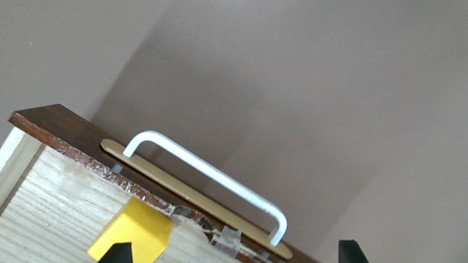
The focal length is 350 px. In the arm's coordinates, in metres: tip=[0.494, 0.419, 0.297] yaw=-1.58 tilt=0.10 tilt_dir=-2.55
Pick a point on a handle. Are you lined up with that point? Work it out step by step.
Handle: pixel (169, 145)
Where the gripper would land: (235, 122)
Error right in the image: about -0.058 m
Error up in the image: about 0.008 m, ignoring height (the point only appears below the landing spot because of the viewpoint)
Image right, in the arm's axes = (cos(yaw), sin(yaw)) = (cos(-1.58), sin(-1.58)) = (-0.009, -1.000)
Image up, in the arm's axes = (-sin(yaw), cos(yaw)) = (1.000, -0.009)
Move = error right * image right + error up * image up = -0.058 * (-0.009, -1.000) + 0.008 * (1.000, -0.009) = (0.009, 0.058) m
Target = tip + move = (0.494, 0.419) + (0.009, 0.058) = (0.503, 0.477) m
Distance to move = sqrt(0.009^2 + 0.058^2) = 0.059 m
Lined up (within 0.02 m)? 0.059 >= 0.02, so no
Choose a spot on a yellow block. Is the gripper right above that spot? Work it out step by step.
Yellow block: pixel (139, 225)
Where the gripper would land: (235, 122)
Error right in the image: about -0.083 m
Error up in the image: about -0.056 m
Image right, in the arm's axes = (cos(yaw), sin(yaw)) = (cos(-1.58), sin(-1.58)) = (-0.009, -1.000)
Image up, in the arm's axes = (-sin(yaw), cos(yaw)) = (1.000, -0.009)
Move = error right * image right + error up * image up = -0.083 * (-0.009, -1.000) + (-0.056) * (1.000, -0.009) = (-0.055, 0.084) m
Target = tip + move = (0.494, 0.419) + (-0.055, 0.084) = (0.439, 0.503) m
Distance to move = sqrt((-0.055)^2 + 0.084^2) = 0.100 m
Lined up (within 0.02 m)? 0.100 >= 0.02, so no
